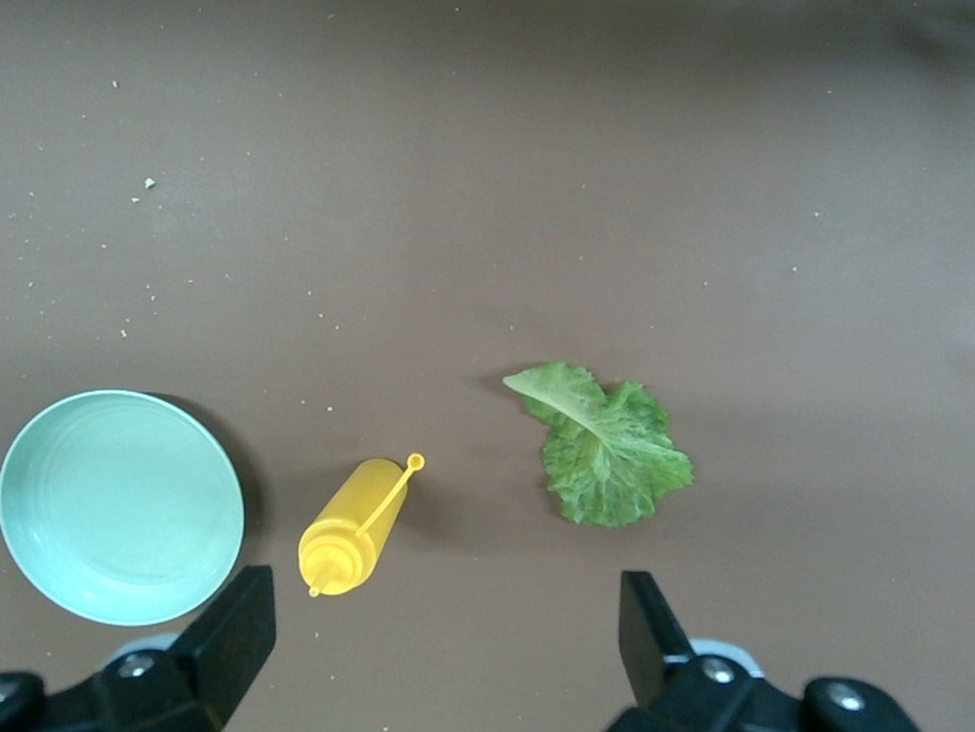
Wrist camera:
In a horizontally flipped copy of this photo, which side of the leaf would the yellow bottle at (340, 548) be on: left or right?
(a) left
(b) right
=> (b) right
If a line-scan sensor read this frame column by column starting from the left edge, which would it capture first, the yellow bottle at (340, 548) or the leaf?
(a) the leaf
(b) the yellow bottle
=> (b) the yellow bottle
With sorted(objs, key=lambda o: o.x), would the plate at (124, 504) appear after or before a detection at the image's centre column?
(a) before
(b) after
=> (a) before
